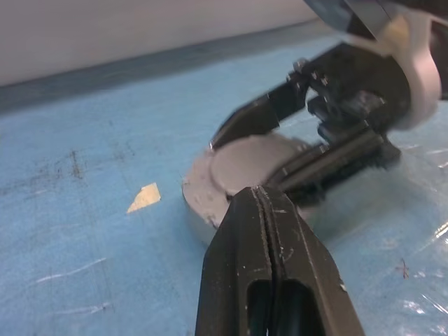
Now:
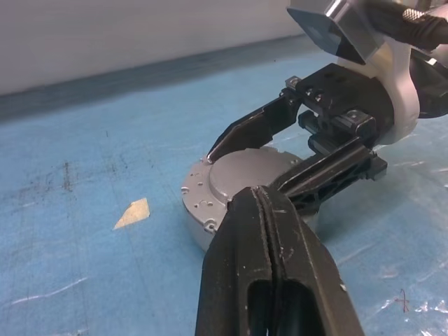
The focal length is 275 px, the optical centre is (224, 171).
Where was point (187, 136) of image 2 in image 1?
[190, 123]
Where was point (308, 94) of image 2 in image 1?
[314, 76]
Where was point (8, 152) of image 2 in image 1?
[13, 143]
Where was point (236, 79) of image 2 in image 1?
[235, 68]
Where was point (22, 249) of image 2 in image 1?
[39, 233]
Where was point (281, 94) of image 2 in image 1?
[288, 77]
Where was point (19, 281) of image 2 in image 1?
[40, 261]
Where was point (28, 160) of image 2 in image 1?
[34, 150]
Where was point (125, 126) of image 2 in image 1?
[128, 115]
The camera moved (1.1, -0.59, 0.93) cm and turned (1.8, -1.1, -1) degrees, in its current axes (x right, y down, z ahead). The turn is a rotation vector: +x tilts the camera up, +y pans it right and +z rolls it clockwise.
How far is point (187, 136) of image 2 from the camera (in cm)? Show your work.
Same point in image 1: (190, 123)
Lens distortion: small
With the camera's turn undone = (190, 123) rotated by (-1.8, 1.1, 1) degrees = (196, 131)
Shift in x = 196 - 187 = 9 px, too small to triangulate
Depth by eye ≈ 32.4 cm
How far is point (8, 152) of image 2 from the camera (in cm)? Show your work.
Same point in image 1: (13, 143)
Lens distortion: too large to triangulate
Depth by eye ≈ 32.7 cm
